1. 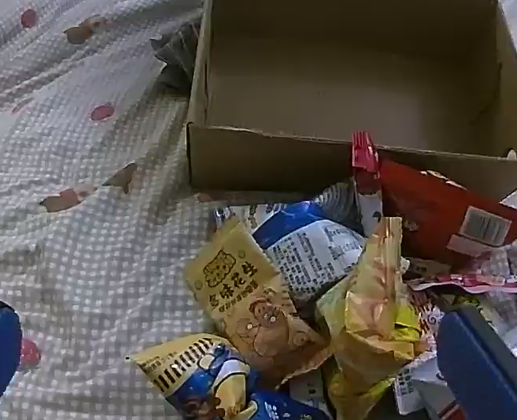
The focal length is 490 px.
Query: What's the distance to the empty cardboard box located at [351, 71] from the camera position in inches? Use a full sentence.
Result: The distance from the camera to the empty cardboard box located at [351, 71] is 18.5in.
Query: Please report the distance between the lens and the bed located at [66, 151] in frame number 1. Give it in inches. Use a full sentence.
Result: The distance from the camera to the bed located at [66, 151] in frame number 1 is 15.8in.
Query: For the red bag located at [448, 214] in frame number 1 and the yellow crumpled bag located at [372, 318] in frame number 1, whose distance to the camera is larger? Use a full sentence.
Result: As for the red bag located at [448, 214] in frame number 1 and the yellow crumpled bag located at [372, 318] in frame number 1, the farther away is the red bag.
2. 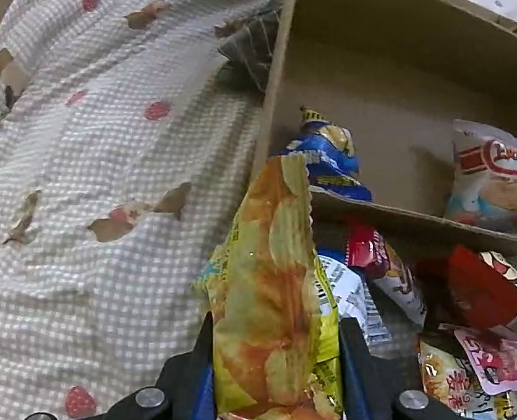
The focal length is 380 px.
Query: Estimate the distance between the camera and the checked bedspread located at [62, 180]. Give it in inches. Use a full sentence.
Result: The distance between the lens and the checked bedspread located at [62, 180] is 11.2in.
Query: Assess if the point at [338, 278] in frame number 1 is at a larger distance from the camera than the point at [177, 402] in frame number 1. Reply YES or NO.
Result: YES
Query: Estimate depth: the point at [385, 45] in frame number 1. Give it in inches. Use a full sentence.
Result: Seen from the camera, the point at [385, 45] in frame number 1 lies at a depth of 18.8in.
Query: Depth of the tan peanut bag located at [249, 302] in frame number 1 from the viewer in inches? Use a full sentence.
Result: The range from the camera to the tan peanut bag located at [249, 302] in frame number 1 is 11.1in.
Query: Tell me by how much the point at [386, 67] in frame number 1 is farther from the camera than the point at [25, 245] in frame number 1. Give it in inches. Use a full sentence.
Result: The additional distance from the camera to the point at [386, 67] in frame number 1, beyond the point at [25, 245] in frame number 1, is 6.4in.
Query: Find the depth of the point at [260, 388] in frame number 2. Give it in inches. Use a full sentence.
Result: The picture puts the point at [260, 388] in frame number 2 at a depth of 3.3in.
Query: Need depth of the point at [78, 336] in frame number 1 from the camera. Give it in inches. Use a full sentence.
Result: The z-distance from the camera to the point at [78, 336] in frame number 1 is 11.1in.
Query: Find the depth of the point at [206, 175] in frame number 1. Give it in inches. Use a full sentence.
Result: Measured from the camera, the point at [206, 175] in frame number 1 is 14.8in away.
